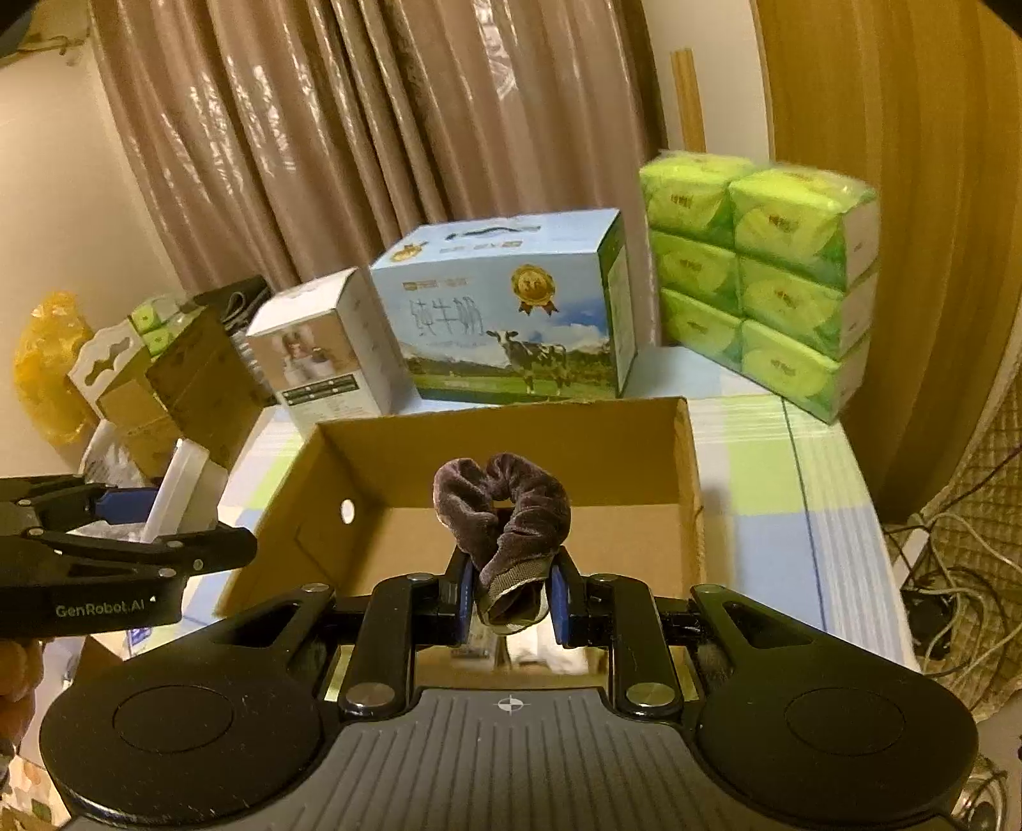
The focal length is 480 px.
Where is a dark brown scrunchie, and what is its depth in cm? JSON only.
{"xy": [512, 558], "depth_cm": 11.7}
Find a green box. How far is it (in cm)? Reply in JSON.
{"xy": [697, 270], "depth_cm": 49.4}
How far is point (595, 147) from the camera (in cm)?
113.1
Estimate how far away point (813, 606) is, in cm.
31.4
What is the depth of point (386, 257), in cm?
52.2
